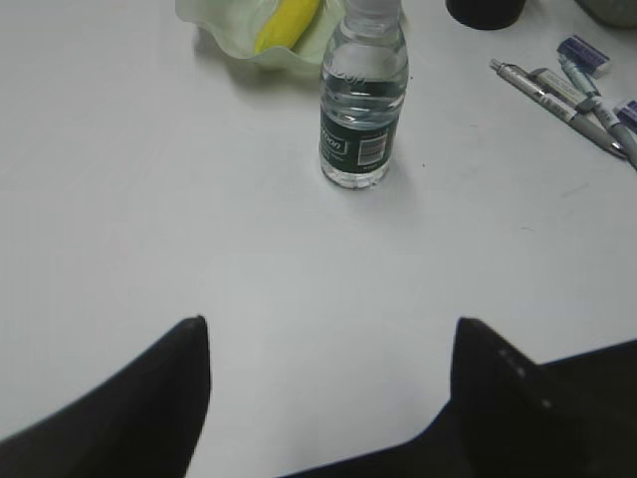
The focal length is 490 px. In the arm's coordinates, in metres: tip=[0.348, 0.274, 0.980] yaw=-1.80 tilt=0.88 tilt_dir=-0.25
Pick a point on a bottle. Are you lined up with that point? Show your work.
Bottle: at (364, 99)
Where the gripper would land if lowered straight down: (315, 446)
Gap right in the picture: about 0.028 m
Gap up in the picture: about 0.190 m
Picture right, in the arm's axes = (cos(yaw), sin(yaw)) = (cos(-1.80), sin(-1.80)) = (-0.227, -0.974)
Picture up, in the arm's axes = (-sin(yaw), cos(yaw)) = (0.974, -0.227)
Move = gap right * picture right + gap up * picture up = 0.028 * (-0.227, -0.974) + 0.190 * (0.974, -0.227) = (0.179, -0.070) m
Target = tip + move = (0.348, 0.274) + (0.179, -0.070) = (0.527, 0.204) m
Distance to move = sqrt(0.179^2 + (-0.070)^2) = 0.192 m
Lined up (within 0.02 m)? 0.192 >= 0.02, so no
